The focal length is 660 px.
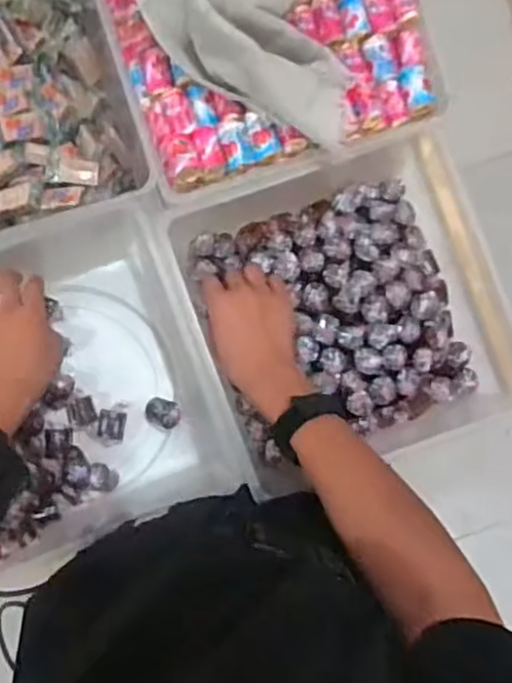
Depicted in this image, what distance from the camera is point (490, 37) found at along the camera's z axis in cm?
143.4

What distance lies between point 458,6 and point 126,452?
50.37 inches

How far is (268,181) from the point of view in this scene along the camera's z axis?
0.618 metres

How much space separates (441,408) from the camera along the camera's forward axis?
684 mm

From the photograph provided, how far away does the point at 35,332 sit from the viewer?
1.944ft

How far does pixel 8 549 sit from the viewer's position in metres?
0.616

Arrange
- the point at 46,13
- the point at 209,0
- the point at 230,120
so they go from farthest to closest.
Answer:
the point at 46,13 > the point at 230,120 > the point at 209,0

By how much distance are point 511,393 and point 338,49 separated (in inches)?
15.48

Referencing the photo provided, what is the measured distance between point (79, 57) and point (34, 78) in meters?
0.051

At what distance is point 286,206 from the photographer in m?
0.705

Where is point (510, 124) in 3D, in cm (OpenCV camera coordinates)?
(56.0, -47.8, 147.2)

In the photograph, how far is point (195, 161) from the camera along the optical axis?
59.0 cm

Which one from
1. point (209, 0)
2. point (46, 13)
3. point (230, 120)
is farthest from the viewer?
point (46, 13)

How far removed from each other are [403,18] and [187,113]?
0.715 feet

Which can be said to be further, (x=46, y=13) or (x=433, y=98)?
(x=46, y=13)

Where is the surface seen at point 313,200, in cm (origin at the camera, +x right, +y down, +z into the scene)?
(6.2, -15.3, 71.9)

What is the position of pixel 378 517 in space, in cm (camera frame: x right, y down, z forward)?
(8.0, 11.6, 43.6)

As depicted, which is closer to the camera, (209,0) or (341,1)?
(209,0)

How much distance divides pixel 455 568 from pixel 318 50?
436mm

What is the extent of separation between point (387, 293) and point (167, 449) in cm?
28.8

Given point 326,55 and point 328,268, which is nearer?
point 326,55

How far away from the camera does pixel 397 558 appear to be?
0.417 m

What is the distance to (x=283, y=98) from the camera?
563 mm
